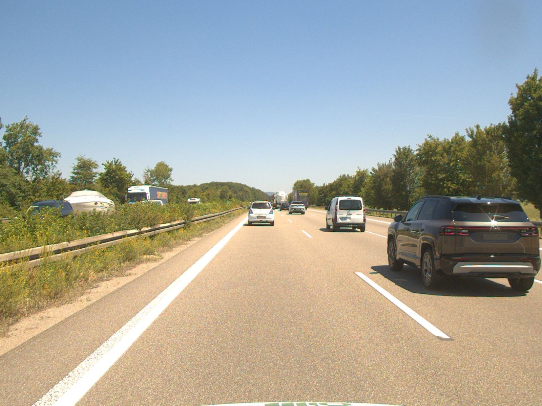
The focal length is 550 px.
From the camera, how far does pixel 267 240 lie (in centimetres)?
2201

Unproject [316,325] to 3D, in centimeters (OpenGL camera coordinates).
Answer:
(58, -147, -690)

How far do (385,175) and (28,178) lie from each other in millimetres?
46858

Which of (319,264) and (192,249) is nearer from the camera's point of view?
(319,264)

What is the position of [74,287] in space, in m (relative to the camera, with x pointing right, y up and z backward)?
(-3.31, -1.36, -9.28)

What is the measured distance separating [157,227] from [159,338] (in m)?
12.0

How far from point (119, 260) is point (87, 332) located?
6.19 meters

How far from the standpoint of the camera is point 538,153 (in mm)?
34539

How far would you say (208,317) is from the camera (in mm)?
7279

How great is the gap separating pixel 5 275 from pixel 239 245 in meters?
12.5

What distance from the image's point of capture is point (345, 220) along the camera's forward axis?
27727 millimetres

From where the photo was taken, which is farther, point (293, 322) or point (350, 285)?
point (350, 285)

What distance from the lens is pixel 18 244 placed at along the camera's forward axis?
8.84 meters

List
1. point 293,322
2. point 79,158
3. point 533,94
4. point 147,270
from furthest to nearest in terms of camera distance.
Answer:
point 79,158 > point 533,94 > point 147,270 > point 293,322

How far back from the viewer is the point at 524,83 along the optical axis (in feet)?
121

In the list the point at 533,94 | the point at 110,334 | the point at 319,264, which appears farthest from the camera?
the point at 533,94

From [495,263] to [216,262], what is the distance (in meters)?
7.68

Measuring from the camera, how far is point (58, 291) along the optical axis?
8.51 metres

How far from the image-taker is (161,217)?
17.8 meters

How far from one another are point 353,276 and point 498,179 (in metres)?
36.0

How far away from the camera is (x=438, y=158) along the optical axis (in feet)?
177

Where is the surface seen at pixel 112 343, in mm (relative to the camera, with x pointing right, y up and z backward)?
(-1700, -1440, -5912)

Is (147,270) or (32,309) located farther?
(147,270)
